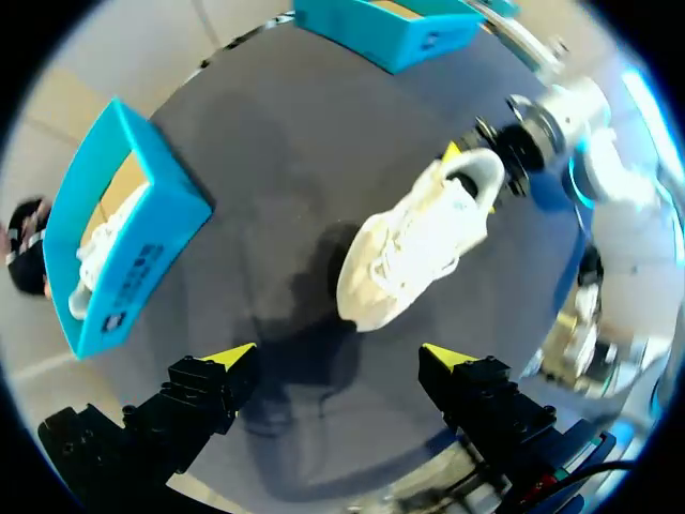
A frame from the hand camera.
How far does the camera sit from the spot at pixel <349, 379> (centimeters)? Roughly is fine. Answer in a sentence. It's roughly 31 centimetres from the lens.
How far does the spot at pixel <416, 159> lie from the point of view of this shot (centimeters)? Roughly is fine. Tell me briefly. 32 centimetres, roughly.
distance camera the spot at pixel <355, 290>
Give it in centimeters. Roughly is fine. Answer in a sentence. Its depth is about 25 centimetres.
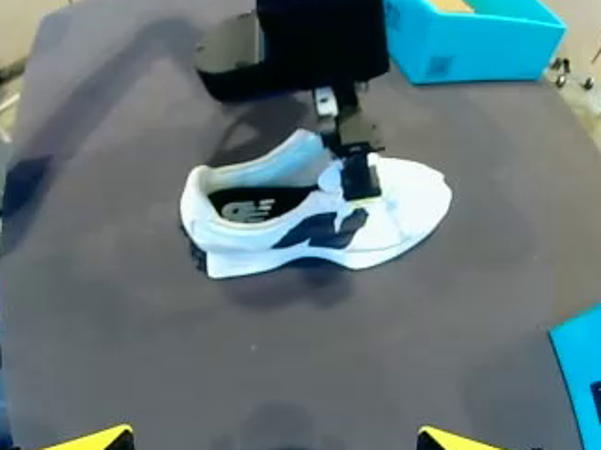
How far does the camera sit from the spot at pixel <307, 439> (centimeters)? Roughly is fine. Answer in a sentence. It's roughly 34 centimetres from the lens.
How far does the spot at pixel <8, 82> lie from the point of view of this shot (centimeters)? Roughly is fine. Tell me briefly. 177 centimetres, roughly.
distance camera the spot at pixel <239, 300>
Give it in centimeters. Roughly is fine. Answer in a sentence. Its depth is about 40 centimetres.
